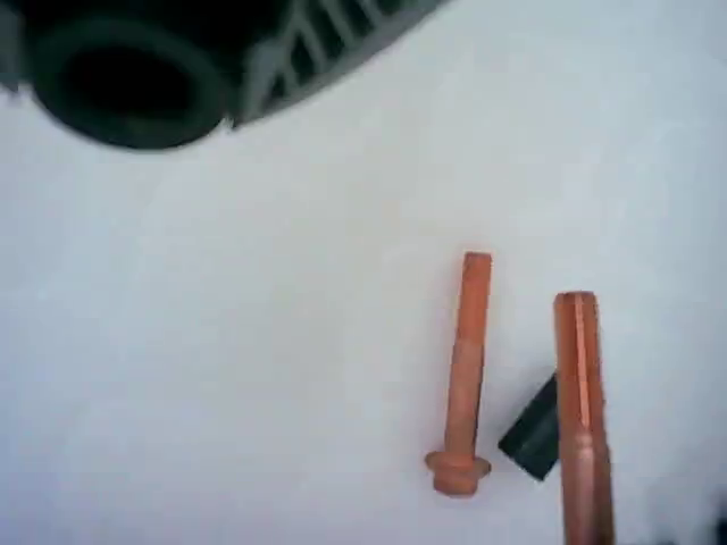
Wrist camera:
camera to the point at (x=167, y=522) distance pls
31.0 centimetres.
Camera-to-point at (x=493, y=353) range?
30.6 centimetres.
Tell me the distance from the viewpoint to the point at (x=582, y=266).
31.0 centimetres.
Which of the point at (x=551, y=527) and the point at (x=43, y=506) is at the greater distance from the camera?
The point at (x=43, y=506).
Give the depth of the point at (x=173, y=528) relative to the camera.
30.9 centimetres.
